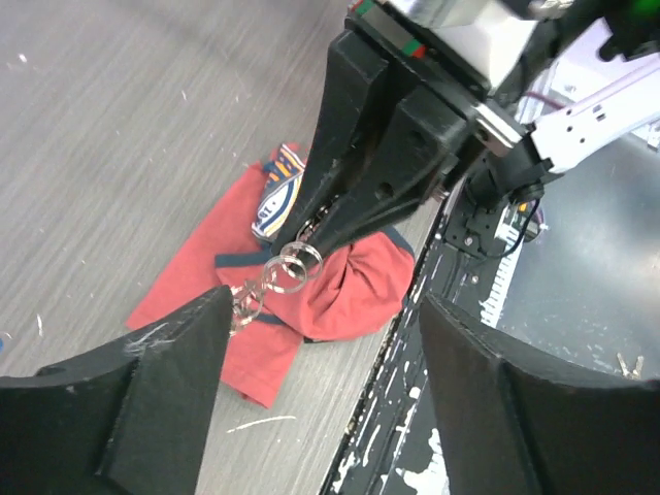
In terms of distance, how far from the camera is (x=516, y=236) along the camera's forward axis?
593mm

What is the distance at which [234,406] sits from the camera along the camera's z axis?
47.1 cm

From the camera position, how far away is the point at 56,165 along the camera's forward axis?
19.78 inches

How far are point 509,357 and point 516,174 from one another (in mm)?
449

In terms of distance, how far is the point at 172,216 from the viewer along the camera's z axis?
51.3cm

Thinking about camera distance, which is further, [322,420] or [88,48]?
[88,48]

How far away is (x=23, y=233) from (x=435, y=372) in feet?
1.74

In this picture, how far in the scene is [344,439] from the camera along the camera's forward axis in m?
0.48

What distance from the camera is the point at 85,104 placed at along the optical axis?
20.83 inches

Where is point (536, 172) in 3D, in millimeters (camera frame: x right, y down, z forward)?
(237, -88, 461)

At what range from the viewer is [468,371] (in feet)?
0.33

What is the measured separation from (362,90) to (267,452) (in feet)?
1.45

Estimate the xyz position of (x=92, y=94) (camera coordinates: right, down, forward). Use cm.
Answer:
(-31.8, -20.7, 53.4)

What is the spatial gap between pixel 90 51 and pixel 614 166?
2.696ft

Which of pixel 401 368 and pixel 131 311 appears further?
pixel 401 368

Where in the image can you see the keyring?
(281, 276)

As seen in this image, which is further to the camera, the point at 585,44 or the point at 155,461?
the point at 585,44

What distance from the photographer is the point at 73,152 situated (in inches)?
20.11
